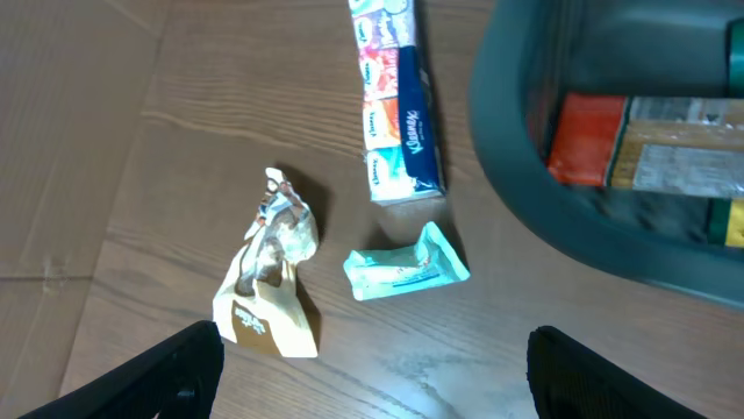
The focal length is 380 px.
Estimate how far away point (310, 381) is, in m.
0.442
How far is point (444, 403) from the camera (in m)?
0.394
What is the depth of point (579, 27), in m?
0.370
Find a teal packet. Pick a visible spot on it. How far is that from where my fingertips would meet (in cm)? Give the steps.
Where the fingertips would meet: at (370, 343), depth ≈ 9.5 cm
Teal packet: at (386, 272), depth ≈ 37.9 cm
Ahead = object depth − fingertip depth = 37.9 − 9.5 = 28.4 cm
Right of the fingertips ≈ 1.3 cm
Down from the fingertips ≈ 2.9 cm
Distance = √(ahead² + right² + down²) = √(28.4² + 1.3² + 2.9²) = 28.6 cm
